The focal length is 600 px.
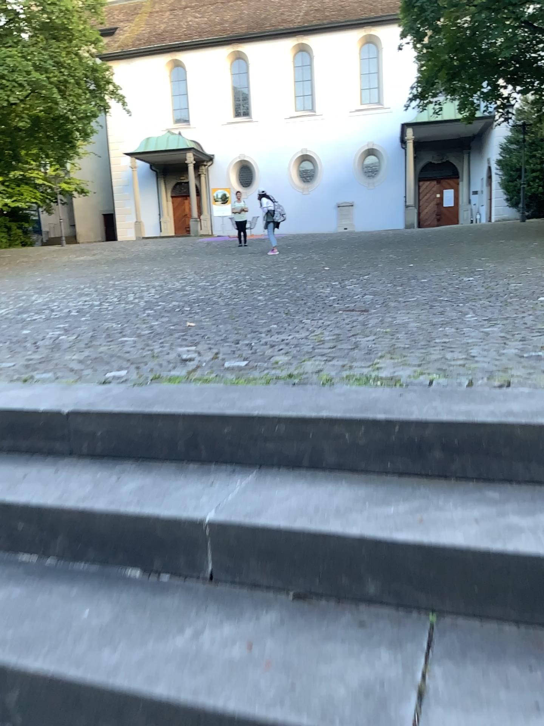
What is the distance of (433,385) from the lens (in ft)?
5.87

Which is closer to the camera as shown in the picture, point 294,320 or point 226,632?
point 226,632

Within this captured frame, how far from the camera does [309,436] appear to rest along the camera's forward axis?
1.53 m

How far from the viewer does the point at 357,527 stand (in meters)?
1.24

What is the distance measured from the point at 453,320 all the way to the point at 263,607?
256cm

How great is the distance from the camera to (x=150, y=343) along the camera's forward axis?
3342 mm

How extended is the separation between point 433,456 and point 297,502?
1.11 feet

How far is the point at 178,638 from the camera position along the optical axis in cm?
115

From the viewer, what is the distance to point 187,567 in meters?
1.31

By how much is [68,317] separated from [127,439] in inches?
126

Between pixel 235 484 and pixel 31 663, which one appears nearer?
pixel 31 663

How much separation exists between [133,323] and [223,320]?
0.66m

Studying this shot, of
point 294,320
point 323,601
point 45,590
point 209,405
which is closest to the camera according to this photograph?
point 323,601

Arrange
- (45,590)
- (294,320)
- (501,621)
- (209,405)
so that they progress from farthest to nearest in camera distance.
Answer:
(294,320) > (209,405) > (45,590) > (501,621)

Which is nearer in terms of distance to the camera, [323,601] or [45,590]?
[323,601]

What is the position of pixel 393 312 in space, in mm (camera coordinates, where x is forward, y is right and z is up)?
(3904, 799, 279)

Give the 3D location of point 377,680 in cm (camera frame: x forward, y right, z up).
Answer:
(99, 18, -54)

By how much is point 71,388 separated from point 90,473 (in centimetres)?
56

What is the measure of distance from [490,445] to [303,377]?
2.85 ft

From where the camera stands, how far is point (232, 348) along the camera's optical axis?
9.80ft

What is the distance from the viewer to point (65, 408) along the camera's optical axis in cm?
183

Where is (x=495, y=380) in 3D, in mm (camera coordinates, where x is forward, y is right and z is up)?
(1809, 677, -75)

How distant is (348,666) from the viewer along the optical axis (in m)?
1.03
